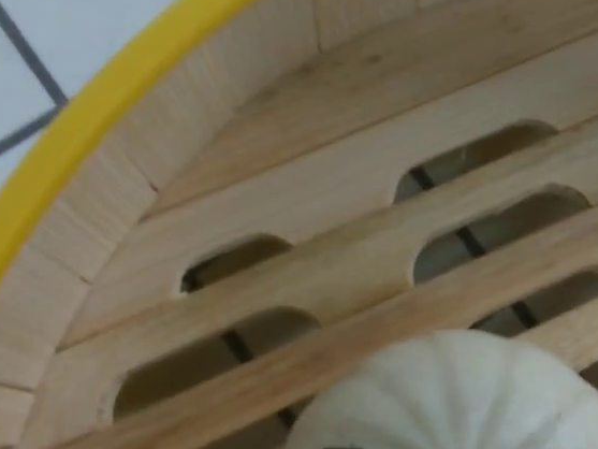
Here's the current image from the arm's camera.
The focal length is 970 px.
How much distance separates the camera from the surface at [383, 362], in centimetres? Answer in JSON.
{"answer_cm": 13.6}
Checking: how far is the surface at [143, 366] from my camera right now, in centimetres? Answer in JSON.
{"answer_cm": 15.9}
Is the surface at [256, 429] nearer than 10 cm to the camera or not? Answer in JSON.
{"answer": false}
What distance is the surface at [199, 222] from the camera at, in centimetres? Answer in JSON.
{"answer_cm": 16.2}
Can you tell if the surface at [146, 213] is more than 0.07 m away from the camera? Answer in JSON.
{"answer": true}
